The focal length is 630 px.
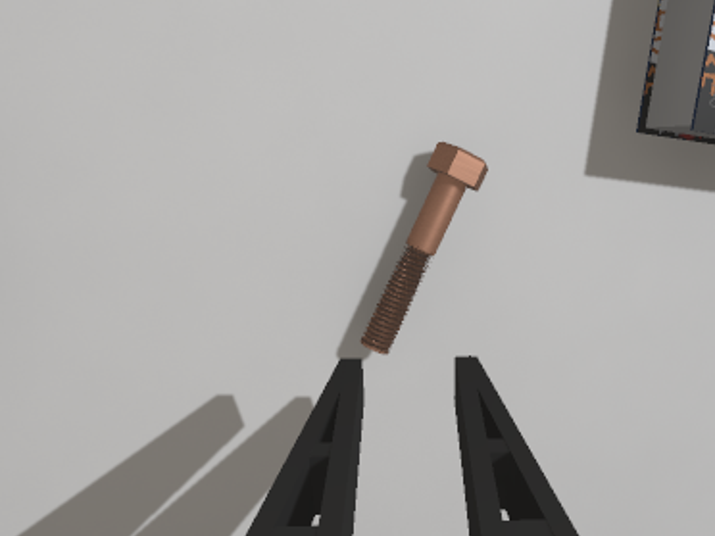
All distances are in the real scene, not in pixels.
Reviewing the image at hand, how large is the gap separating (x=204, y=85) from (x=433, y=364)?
0.286 feet

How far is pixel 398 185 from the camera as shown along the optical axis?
155 mm

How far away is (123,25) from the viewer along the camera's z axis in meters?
0.14

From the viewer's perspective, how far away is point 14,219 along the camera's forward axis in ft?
0.47

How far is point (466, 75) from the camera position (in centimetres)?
15.3

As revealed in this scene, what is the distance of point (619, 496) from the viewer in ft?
0.60

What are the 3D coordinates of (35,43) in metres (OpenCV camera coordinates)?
(-0.065, -0.046, 0.138)

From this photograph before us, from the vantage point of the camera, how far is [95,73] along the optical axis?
141mm

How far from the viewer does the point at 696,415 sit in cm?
18.2

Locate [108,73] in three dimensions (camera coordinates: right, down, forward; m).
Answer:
(-0.052, -0.041, 0.141)

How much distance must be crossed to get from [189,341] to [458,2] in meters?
0.10

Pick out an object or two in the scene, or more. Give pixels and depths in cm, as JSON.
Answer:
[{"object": "bolt", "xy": [423, 239], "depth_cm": 14.8}]

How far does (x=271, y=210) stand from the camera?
15.1 cm

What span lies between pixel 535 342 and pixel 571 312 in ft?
0.04

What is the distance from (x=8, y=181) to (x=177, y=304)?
0.139 ft
